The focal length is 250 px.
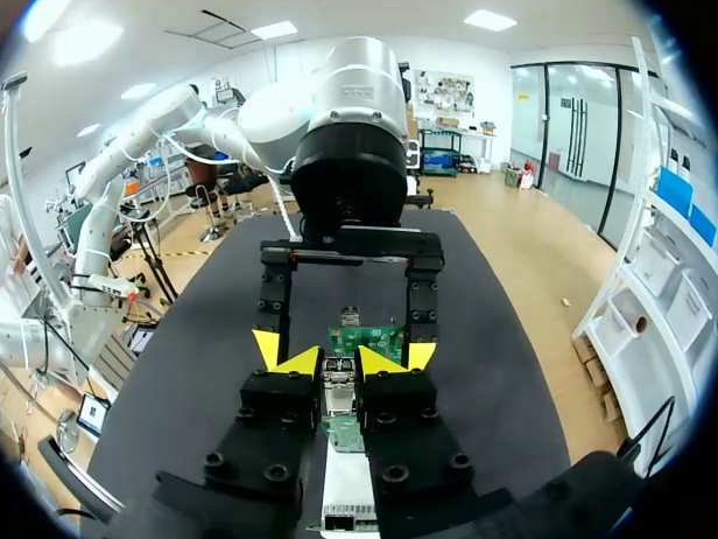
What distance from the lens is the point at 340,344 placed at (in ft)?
0.637

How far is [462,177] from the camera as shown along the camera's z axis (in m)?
3.321

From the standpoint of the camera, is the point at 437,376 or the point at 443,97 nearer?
the point at 437,376

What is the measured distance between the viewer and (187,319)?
0.393 metres

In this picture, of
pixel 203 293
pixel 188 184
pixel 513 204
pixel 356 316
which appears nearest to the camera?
pixel 356 316

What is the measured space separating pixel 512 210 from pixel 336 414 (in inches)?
116.67

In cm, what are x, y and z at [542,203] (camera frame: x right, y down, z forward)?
(251.4, -86.6, 258.4)

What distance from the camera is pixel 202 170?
1932 millimetres

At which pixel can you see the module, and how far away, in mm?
(338,391), 127 mm

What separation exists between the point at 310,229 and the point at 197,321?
0.373 m

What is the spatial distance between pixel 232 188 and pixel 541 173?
4397 millimetres

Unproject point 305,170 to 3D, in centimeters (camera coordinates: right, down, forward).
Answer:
(-2.6, -4.9, 11.4)

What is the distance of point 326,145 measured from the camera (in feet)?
0.361

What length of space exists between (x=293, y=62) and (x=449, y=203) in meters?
3.171

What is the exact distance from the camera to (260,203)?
111.49 inches

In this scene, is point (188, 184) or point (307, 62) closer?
point (307, 62)

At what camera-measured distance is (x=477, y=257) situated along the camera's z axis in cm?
50.2

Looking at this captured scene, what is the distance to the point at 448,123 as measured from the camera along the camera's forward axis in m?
3.312
